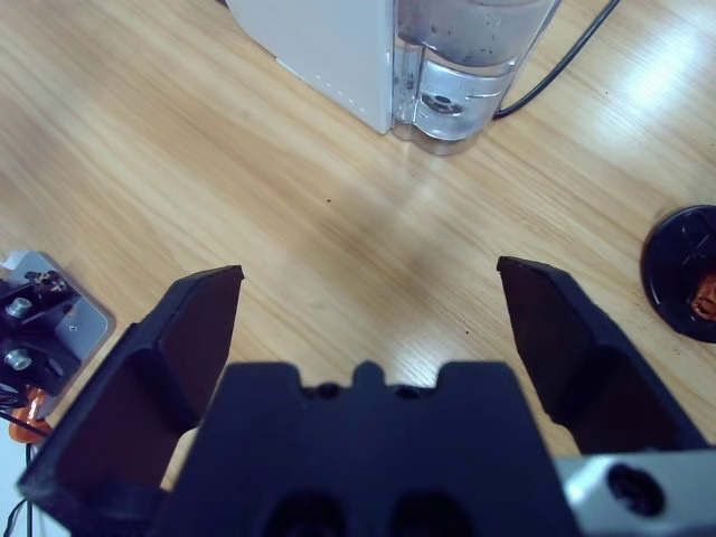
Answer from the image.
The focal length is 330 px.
**Question:** Say the depth of the point at (385, 301).
1) 0.276 m 2) 0.138 m
**Answer:** 1

**Question:** How far does the black capsule stand near (684, 275) sit from the point at (538, 224)?
1) 0.281 m 2) 0.115 m 3) 0.180 m
**Answer:** 2

**Question:** What distance is the black capsule stand near (684, 275) from the camera at?
1) 0.999 m 2) 0.503 m 3) 0.128 m 4) 0.254 m
**Answer:** 4

**Question:** If I'm looking through this camera, how far away is the point at (357, 310)?
1) 0.276 m 2) 0.156 m
**Answer:** 1

**Question:** Say the depth of the point at (307, 322).
1) 0.146 m 2) 0.278 m
**Answer:** 2

**Question:** How far away from the viewer does the point at (639, 312) sit?
1) 0.263 m 2) 0.373 m
**Answer:** 1

**Question:** For this image, determine the depth of the point at (538, 224).
1) 0.159 m 2) 0.275 m
**Answer:** 2

**Question:** How far does the camera sit from the point at (384, 222)?
1) 0.144 m 2) 0.558 m 3) 0.073 m 4) 0.283 m
**Answer:** 4

